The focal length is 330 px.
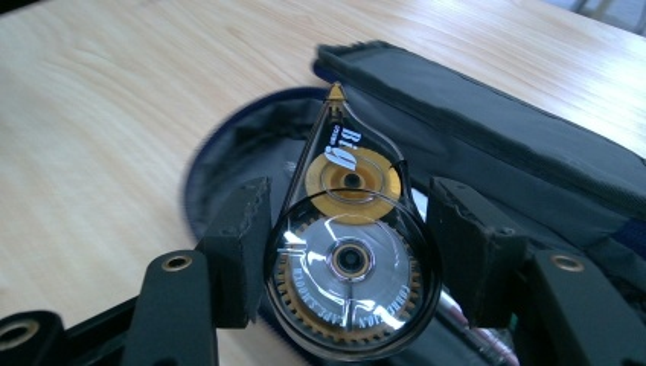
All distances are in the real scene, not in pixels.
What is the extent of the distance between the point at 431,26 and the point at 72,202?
308mm

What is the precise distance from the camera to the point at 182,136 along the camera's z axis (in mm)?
221

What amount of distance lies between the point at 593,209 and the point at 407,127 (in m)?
0.092

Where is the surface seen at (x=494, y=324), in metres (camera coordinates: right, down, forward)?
(0.038, 0.031, 0.072)

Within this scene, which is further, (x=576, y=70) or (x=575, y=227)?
(x=576, y=70)

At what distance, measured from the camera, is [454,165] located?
0.576 feet

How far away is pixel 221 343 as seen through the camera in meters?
0.151

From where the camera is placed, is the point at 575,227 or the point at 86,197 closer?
the point at 575,227

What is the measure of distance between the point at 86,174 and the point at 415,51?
0.258 metres

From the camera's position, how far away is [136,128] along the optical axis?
0.736ft

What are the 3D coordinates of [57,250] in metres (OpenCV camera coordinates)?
(-0.141, 0.036, 0.175)

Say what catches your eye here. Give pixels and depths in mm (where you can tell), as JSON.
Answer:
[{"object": "clear teardrop-shaped correction tape", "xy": [351, 258]}, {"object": "open black pencil case", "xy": [486, 144], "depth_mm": 159}]

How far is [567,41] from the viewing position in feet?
0.946

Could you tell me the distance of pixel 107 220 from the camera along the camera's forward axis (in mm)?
186

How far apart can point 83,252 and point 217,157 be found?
9.0 centimetres

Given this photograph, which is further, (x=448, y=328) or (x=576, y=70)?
(x=576, y=70)

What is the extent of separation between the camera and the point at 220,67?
26.2cm

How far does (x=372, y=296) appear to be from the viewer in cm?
8.0
